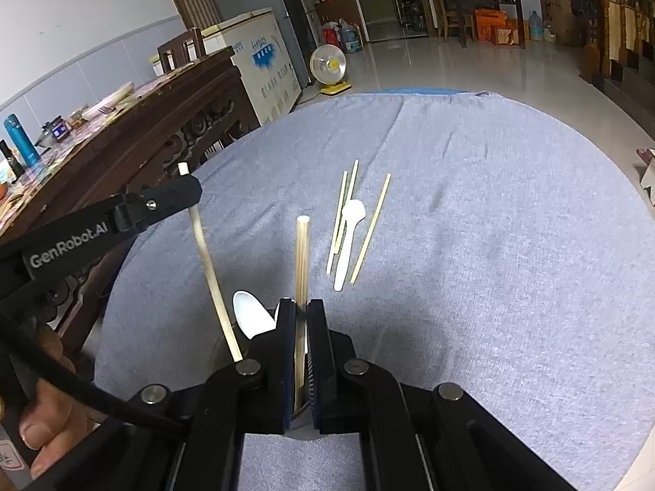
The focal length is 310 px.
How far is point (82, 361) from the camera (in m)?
0.40
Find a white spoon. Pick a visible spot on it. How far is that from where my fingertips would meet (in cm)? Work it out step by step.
Where the fingertips would meet: pixel (299, 311), depth ≈ 12.9 cm
White spoon: pixel (254, 320), depth ≈ 15.2 cm
Forward = object depth − fingertip depth = 15.2 − 12.9 = 2.3 cm
Right of the fingertips ≈ -2.3 cm
Down from the fingertips ≈ 1.2 cm
Total distance = √(forward² + right² + down²) = √(2.3² + (-2.3)² + 1.2²) = 3.5 cm
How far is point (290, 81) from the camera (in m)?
2.35
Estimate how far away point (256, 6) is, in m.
2.22
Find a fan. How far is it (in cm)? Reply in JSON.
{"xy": [328, 61], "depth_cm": 225.4}
